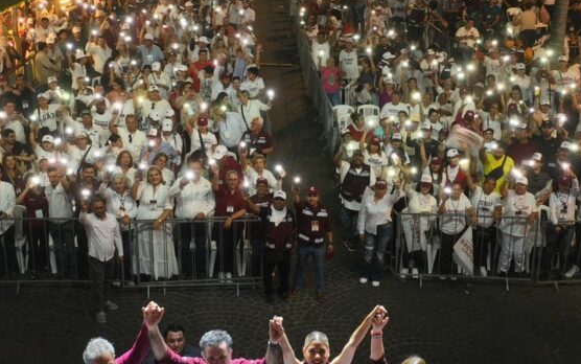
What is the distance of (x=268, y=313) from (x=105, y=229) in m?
2.31

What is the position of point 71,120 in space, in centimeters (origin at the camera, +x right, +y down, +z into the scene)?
(-346, -97, 1283)

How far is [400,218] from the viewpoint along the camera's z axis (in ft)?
36.4

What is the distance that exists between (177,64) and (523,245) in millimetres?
8075

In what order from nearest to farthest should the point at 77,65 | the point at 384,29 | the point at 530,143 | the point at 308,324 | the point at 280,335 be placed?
the point at 280,335 → the point at 308,324 → the point at 530,143 → the point at 77,65 → the point at 384,29

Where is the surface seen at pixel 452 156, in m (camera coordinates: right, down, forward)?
(2.36, -0.37, 11.76)

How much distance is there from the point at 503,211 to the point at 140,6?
1355 centimetres

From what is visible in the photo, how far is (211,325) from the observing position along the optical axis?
397 inches

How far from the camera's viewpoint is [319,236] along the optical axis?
10.4m

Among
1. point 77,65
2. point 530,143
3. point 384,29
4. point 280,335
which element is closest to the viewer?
point 280,335

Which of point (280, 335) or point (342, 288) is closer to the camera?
point (280, 335)

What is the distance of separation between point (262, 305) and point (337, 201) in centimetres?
358

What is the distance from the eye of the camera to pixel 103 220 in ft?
32.7

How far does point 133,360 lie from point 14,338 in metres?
4.45

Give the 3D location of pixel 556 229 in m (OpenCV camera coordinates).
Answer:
(3.60, 0.64, 10.98)

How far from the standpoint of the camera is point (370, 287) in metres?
11.1

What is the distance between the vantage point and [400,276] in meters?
11.4

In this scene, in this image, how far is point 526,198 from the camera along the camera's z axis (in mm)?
11014

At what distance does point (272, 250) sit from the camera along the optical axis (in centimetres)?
1037

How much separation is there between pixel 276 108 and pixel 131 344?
10.2 metres

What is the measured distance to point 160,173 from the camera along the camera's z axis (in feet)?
35.4

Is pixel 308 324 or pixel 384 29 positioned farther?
pixel 384 29

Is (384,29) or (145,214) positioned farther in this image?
(384,29)
